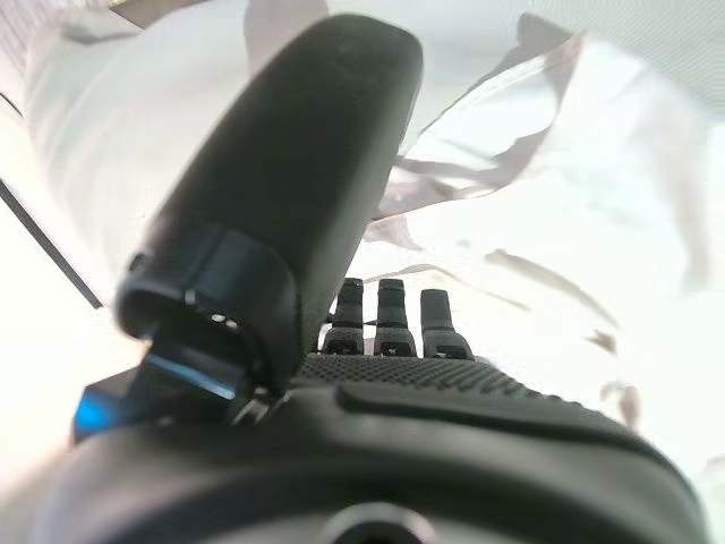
How far does the cream cloth @ (543, 203) lie from the point of view of this shot? 22.4 cm
What's the distance to the surface at (650, 144) from the camera position? 20.0 cm
ok so the surface at (560, 224) and the surface at (104, 67), which one is further away from the camera in this shot The surface at (104, 67)
Work out whether the surface at (506, 99) or the surface at (188, 54) is the more distant one. The surface at (188, 54)
What's the spatial distance between the surface at (506, 99) and the cream cloth @ (543, 203)? 7.6 cm
Is the separation between the surface at (376, 255) and the camera under 10 cm? No
distance from camera to the surface at (702, 115)? 19.4 cm
